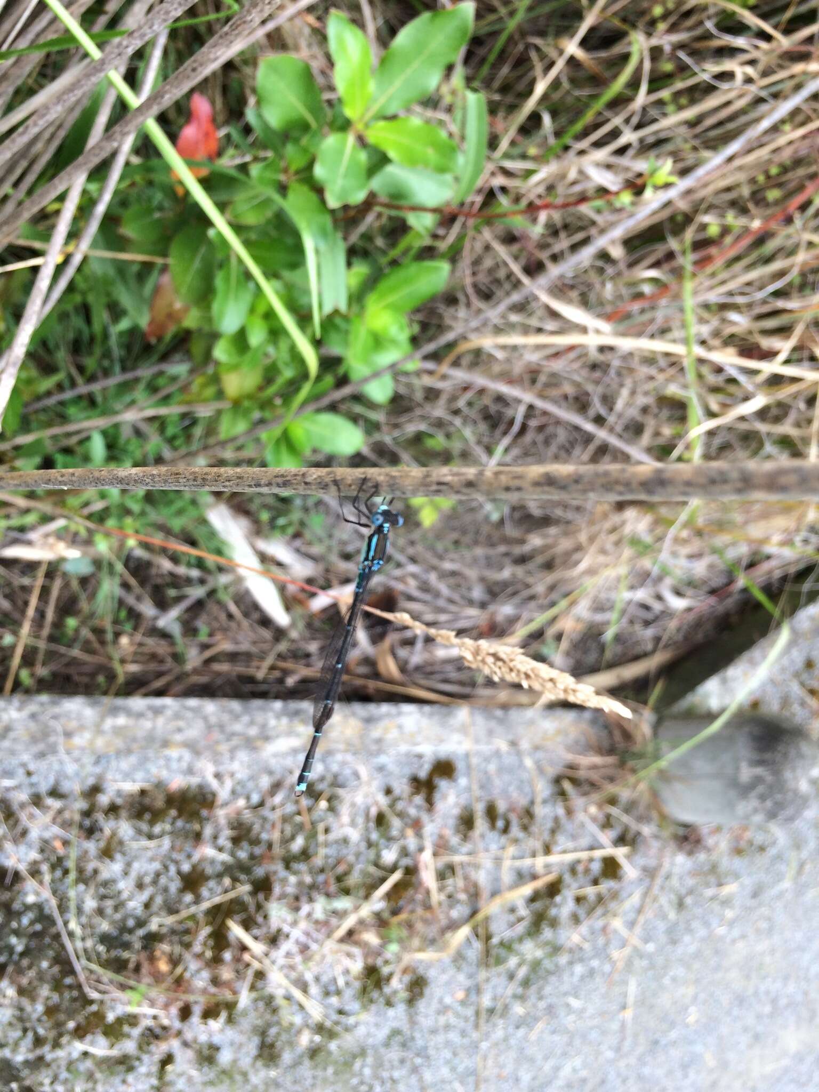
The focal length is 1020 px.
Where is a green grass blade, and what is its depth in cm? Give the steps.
Pixel: (599, 101)
Edge pixels: (547, 162), (641, 46)
Size in the image = √((641 - 547)² + (162 - 46)²) = 149 px
Real size ≈ 5.2 cm
Depth = focal length · real size / size in the image = 1020 · 5.2 / 149 = 35.6 cm
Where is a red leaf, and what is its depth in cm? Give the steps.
Pixel: (198, 135)
Edge pixels: (183, 191), (202, 95)
Size in the image = √((202 - 183)² + (191 - 95)²) = 98 px
Real size ≈ 3.1 cm
Depth = focal length · real size / size in the image = 1020 · 3.1 / 98 = 32.3 cm
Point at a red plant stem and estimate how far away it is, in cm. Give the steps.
Pixel: (503, 212)
Edge pixels: (371, 206), (640, 184)
Size in the image = √((640 - 371)² + (206 - 184)²) = 270 px
Real size ≈ 9.1 cm
Depth = focal length · real size / size in the image = 1020 · 9.1 / 270 = 34.4 cm
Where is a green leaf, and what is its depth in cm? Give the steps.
Pixel: (310, 238)
Edge pixels: (305, 186), (320, 335)
Size in the image = √((320 - 305)² + (335 - 186)²) = 150 px
Real size ≈ 4.5 cm
Depth = focal length · real size / size in the image = 1020 · 4.5 / 150 = 30.6 cm
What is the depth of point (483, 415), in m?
0.428
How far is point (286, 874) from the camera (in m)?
0.420
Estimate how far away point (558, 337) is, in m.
0.385
